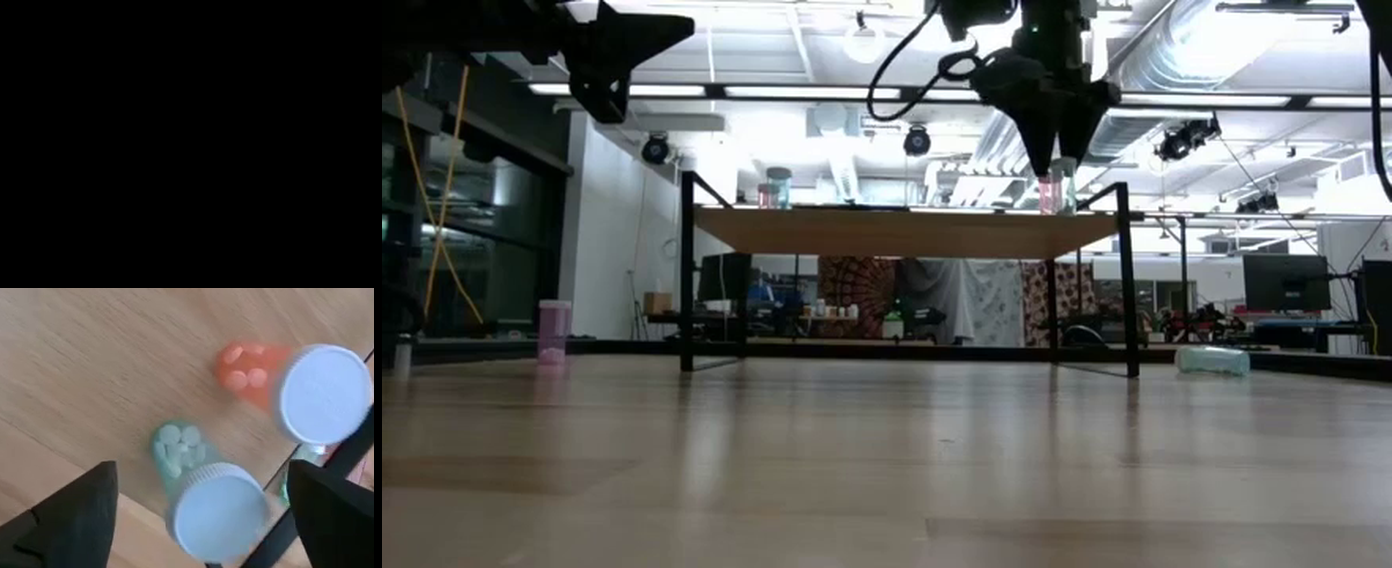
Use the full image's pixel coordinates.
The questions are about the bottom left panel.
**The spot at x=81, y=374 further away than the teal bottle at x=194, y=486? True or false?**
true

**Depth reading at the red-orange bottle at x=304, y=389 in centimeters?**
9.2 centimeters

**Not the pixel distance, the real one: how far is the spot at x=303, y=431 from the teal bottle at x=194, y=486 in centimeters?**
3.1 centimeters

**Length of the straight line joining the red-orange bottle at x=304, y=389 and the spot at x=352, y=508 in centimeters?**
3.0 centimeters

